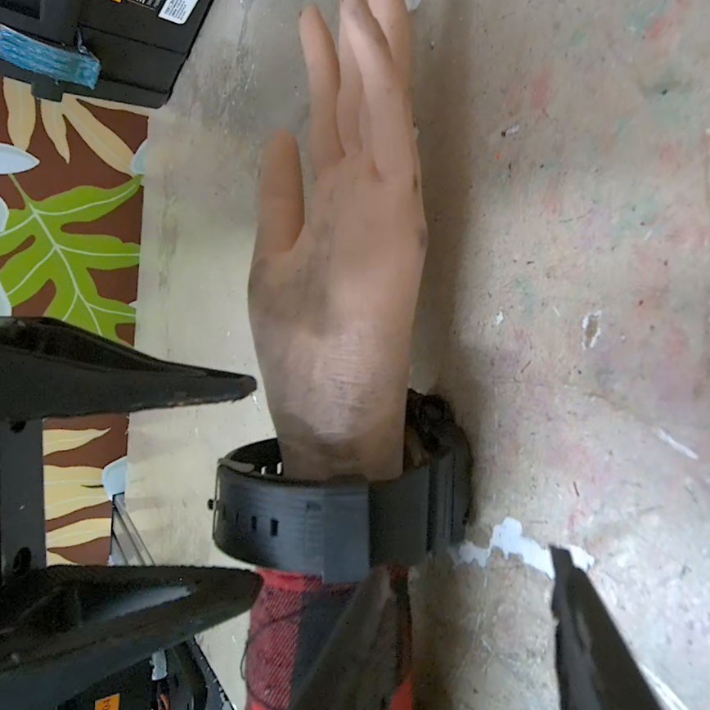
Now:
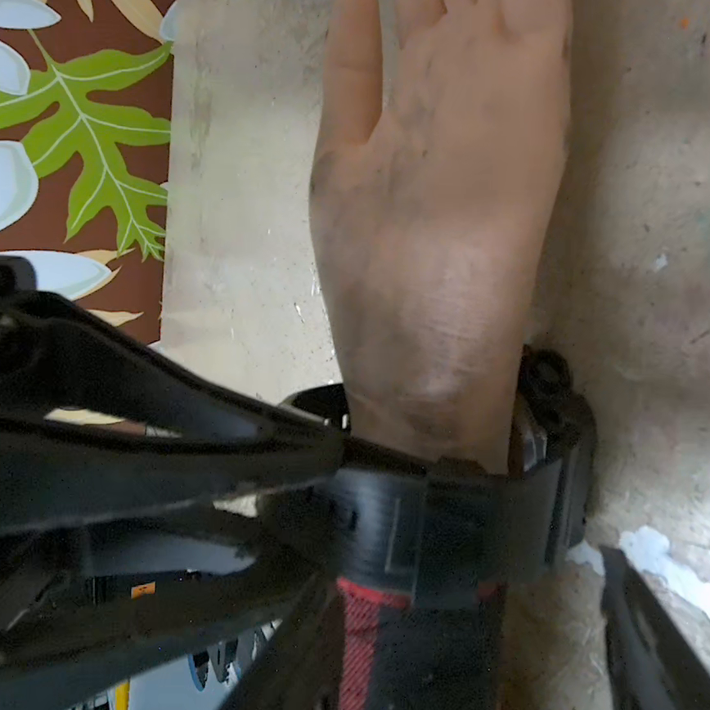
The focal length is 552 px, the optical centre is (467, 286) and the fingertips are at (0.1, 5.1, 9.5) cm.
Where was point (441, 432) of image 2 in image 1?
[344, 454]
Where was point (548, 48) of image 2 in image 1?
[403, 183]
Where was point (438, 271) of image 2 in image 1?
[336, 338]
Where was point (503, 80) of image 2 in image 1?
[374, 205]
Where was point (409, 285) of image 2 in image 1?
[318, 351]
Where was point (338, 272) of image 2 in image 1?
[269, 349]
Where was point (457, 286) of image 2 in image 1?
[350, 347]
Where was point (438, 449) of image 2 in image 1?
[342, 468]
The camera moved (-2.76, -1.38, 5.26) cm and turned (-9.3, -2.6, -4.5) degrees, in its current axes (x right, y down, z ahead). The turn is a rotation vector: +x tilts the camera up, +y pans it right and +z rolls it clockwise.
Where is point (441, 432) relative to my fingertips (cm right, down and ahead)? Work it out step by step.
In image 1: (344, 454)
Lens distortion: small
Without the rotation = (344, 454) rotated by (9.3, 2.6, 4.5) degrees = (365, 350)
Parallax in y = 350 − 432 = -82 px
Pixels from centre = 350 − 286 = 64 px
Depth = (focal length × move down − pixels from centre × move ahead) / parallax = (552 × (-1.38) − 64 × 5.26) / (-82) = (-761.76 − 336.64) / (-82) = -1098.4 / (-82) = 13.4 cm
Right of the camera ≈ -0.6 cm
Down from the camera ≈ 3.3 cm
Offset = (right, down, depth) − fingertips = (-0.6, 3.3, 13.4) − (0.1, 5.1, 9.5) = (-0.7, -1.8, 3.9) cm
Would the fingertips close on that exact spot? no
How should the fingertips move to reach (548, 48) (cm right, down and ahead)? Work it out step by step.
In image 1: (403, 183)
Lens distortion: small
Without the rotation = (403, 183) rotated by (9.3, 2.6, 4.5) degrees = (438, 83)
Parallax in x = 438 − 548 = -110 px
Pixels from centre = 438 − 467 = -29 px
Depth = (focal length × move right − pixels from centre × move ahead) / parallax = (552 × (-2.76) − (-29) × 5.26) / (-110) = (-1523.52 − (-152.54)) / (-110) = -1370.98 / (-110) = 12.5 cm
Right of the camera ≈ 1.8 cm
Down from the camera ≈ -5.0 cm
Offset = (right, down, depth) − fingertips = (1.8, -5.0, 12.5) − (0.1, 5.1, 9.5) = (1.7, -10.1, 3.0) cm
Would the fingertips close on that exact spot? no
